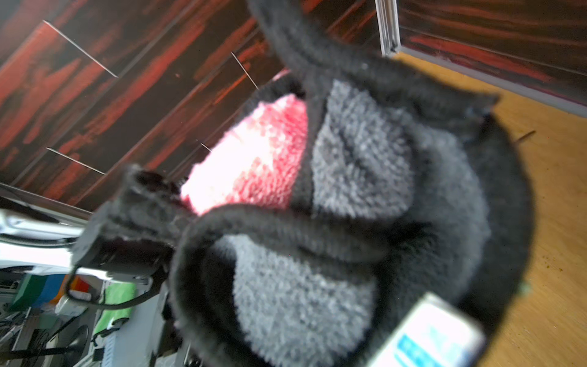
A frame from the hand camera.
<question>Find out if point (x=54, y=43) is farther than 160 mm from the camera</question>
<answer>Yep.</answer>
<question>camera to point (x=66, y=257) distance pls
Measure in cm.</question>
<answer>23.9</answer>
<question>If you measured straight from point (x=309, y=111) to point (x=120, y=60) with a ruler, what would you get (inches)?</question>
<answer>22.6</answer>
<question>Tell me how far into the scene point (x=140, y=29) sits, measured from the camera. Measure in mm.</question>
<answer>416</answer>
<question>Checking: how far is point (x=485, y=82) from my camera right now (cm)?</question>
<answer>45.2</answer>
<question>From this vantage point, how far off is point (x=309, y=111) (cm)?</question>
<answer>5.6</answer>
